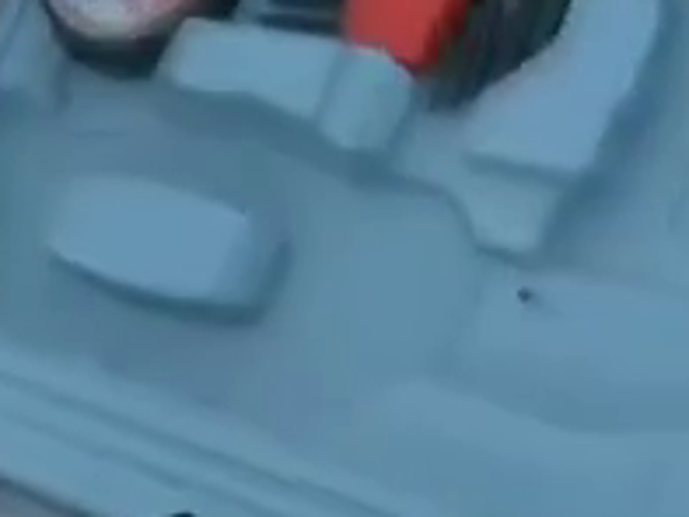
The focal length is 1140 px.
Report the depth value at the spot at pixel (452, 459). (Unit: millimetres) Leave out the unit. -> 178
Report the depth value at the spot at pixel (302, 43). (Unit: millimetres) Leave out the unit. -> 218
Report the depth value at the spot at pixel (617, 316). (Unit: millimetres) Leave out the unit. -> 190
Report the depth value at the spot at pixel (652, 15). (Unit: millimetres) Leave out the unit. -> 204
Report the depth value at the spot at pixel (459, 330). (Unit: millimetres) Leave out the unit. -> 197
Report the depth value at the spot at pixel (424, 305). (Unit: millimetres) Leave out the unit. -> 201
